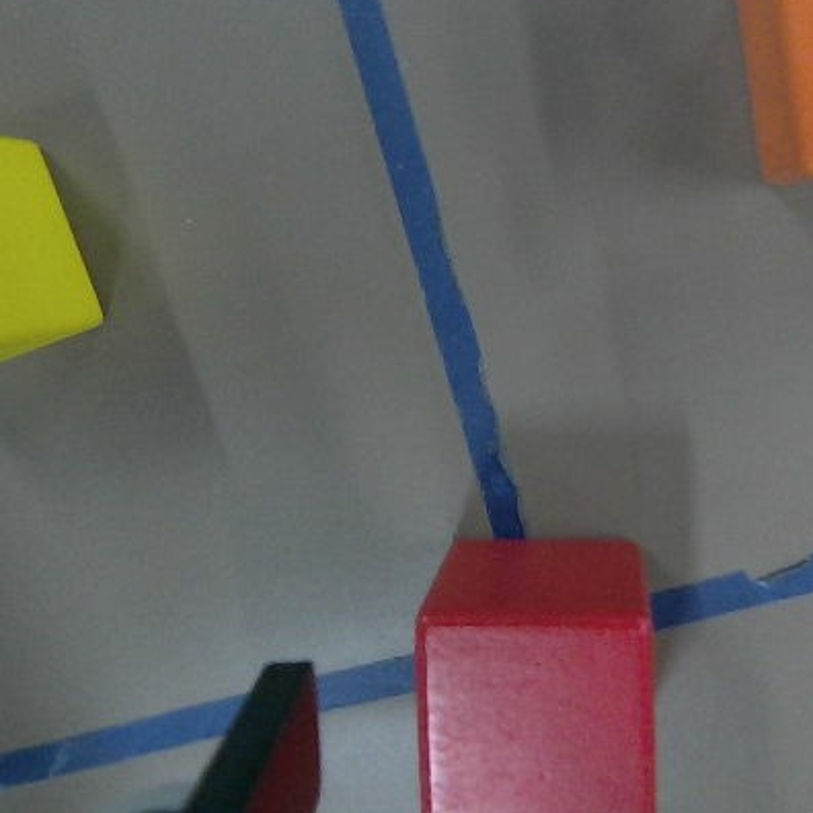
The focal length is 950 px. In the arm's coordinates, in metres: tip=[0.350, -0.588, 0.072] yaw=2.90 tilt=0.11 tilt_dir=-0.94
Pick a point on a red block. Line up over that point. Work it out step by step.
Red block: pixel (532, 629)
Where the gripper would land: (602, 590)
Error right in the picture: about -0.015 m
Error up in the picture: about -0.006 m
Picture right, in the arm's axes = (cos(yaw), sin(yaw)) = (cos(2.90), sin(2.90)) = (-0.971, 0.239)
Picture up, in the arm's axes = (-sin(yaw), cos(yaw)) = (-0.239, -0.971)
Move = error right * picture right + error up * picture up = -0.015 * (-0.971, 0.239) + (-0.006) * (-0.239, -0.971) = (0.016, 0.002) m
New position = tip + move = (0.350, -0.588) + (0.016, 0.002) = (0.366, -0.586) m
Distance to move = sqrt(0.016^2 + 0.002^2) = 0.016 m
Lined up before moving (within 0.02 m)? 0.016 < 0.02, so yes
